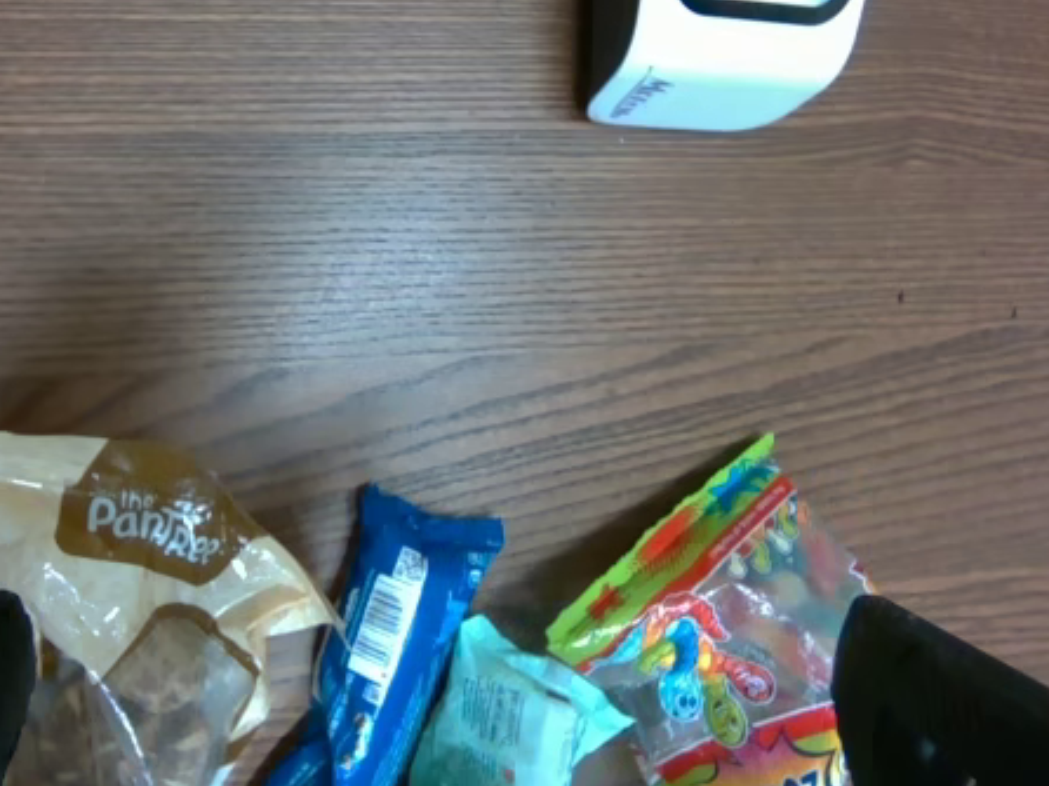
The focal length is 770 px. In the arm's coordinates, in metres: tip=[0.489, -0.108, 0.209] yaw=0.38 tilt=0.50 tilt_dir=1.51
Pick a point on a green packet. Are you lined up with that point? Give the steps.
Green packet: pixel (523, 718)
Going straight down, the gripper lands at: (299, 445)
Error right in the picture ≈ 0.081 m
Error up in the picture ≈ -0.099 m
Picture right, in the arm's axes = (cos(yaw), sin(yaw)) = (cos(0.38), sin(0.38)) = (0.929, 0.371)
Picture up, in the arm's axes = (-sin(yaw), cos(yaw)) = (-0.371, 0.929)
Move = error right × picture right + error up × picture up = 0.081 × (0.929, 0.371) + (-0.099) × (-0.371, 0.929) = (0.112, -0.062) m
Target = tip + move = (0.489, -0.108) + (0.112, -0.062) = (0.601, -0.170) m
Length of the move = √(0.112² + (-0.062)²) = 0.128 m
Lined up (within 0.02 m)? 0.128 ≥ 0.02, so no
